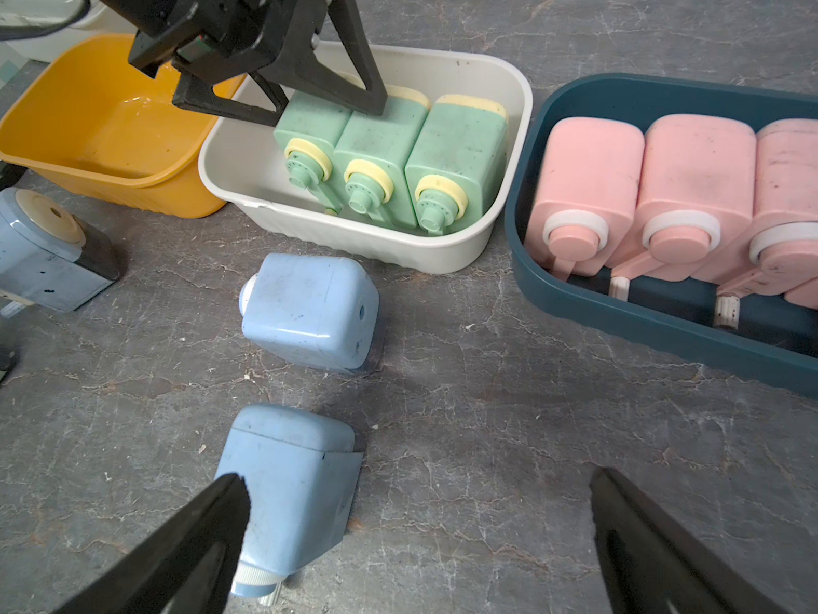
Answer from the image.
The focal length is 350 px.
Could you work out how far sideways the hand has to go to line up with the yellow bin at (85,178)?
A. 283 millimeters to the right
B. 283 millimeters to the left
B.
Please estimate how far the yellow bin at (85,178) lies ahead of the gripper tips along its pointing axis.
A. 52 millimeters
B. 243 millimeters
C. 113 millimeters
B.
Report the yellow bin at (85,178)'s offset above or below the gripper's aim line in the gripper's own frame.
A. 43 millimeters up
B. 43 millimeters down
A.
